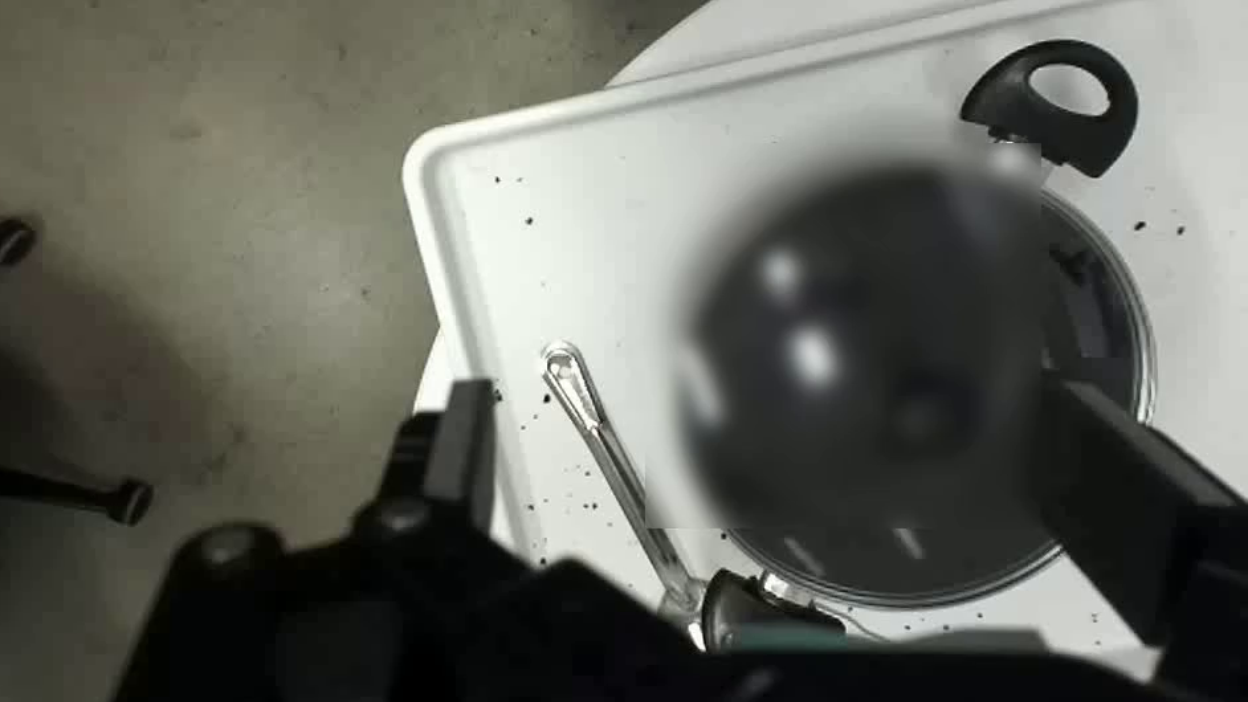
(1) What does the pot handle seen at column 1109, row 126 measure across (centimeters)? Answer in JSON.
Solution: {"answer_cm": 5}
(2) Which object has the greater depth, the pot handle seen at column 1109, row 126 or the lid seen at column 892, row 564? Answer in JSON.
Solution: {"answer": "lid"}
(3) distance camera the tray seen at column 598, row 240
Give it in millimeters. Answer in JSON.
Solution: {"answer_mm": 642}
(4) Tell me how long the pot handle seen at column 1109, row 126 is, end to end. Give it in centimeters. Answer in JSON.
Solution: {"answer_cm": 8}
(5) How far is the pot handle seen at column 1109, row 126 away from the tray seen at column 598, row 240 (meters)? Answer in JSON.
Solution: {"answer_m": 0.30}
